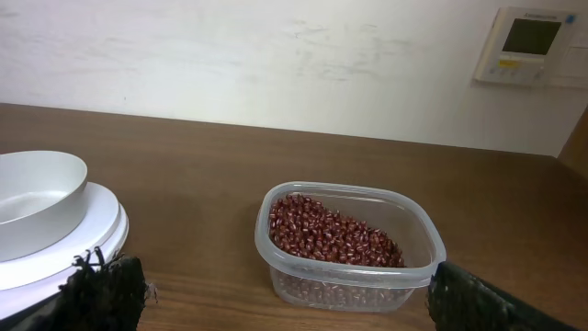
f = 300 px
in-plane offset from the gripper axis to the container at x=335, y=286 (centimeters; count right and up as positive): 3.6, -12.0
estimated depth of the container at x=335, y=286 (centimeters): 24.3
